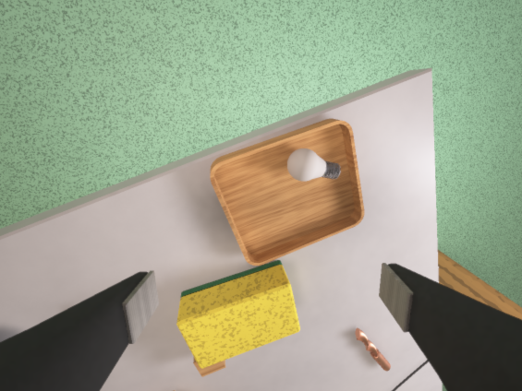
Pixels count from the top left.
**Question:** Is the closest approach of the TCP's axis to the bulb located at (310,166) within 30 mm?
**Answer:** No

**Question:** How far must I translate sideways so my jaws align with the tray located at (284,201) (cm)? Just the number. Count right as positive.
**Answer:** 1.4

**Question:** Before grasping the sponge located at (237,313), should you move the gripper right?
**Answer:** No

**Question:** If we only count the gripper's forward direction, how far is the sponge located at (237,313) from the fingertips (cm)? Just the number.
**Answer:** 8.1

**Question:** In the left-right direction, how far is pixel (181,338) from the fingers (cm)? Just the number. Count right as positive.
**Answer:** -8.9

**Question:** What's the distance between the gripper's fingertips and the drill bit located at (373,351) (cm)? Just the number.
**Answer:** 30.9

